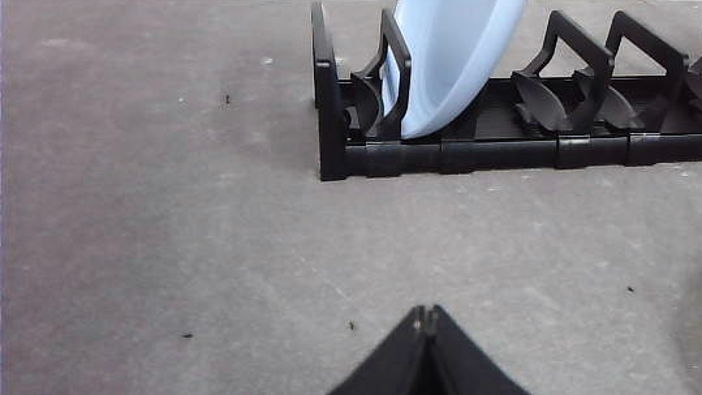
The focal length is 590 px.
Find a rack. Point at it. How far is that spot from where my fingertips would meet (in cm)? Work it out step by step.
Where the fingertips would meet: pixel (431, 347), depth ≈ 12.3 cm
Rack: pixel (591, 116), depth ≈ 40.8 cm
Ahead = object depth − fingertip depth = 40.8 − 12.3 = 28.5 cm
Right of the fingertips ≈ 11.3 cm
Down from the fingertips ≈ -9.1 cm
Distance = √(ahead² + right² + down²) = √(28.5² + 11.3² + (-9.1)²) = 32.0 cm
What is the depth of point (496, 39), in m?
0.317
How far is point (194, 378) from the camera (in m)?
0.250
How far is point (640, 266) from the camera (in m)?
0.331
